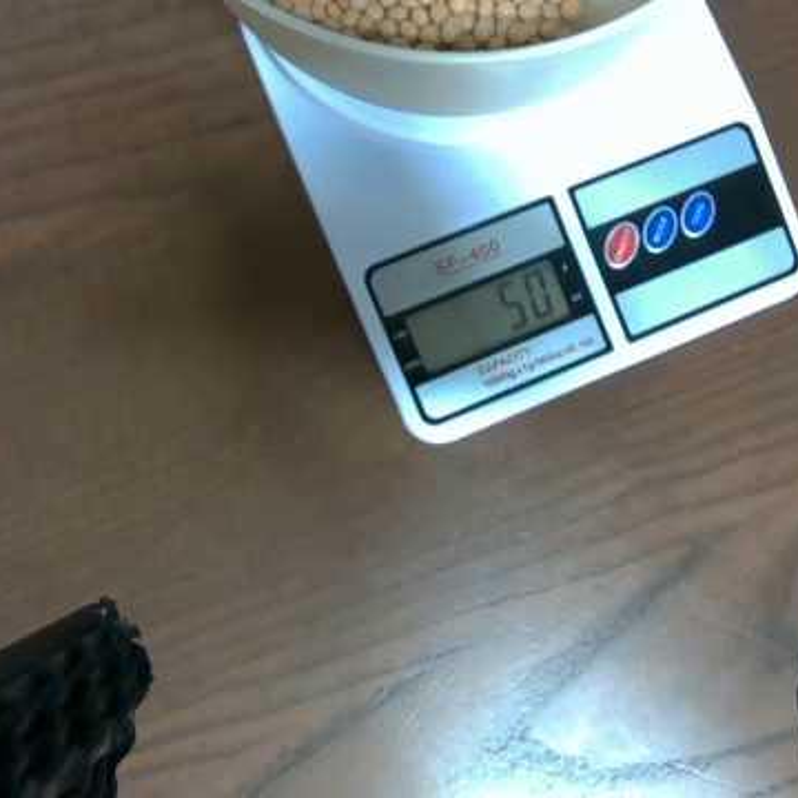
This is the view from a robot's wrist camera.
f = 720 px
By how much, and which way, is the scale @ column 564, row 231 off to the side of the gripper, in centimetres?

Right: 2.9 cm.

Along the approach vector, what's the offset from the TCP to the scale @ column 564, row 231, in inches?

Around 6.6 in.

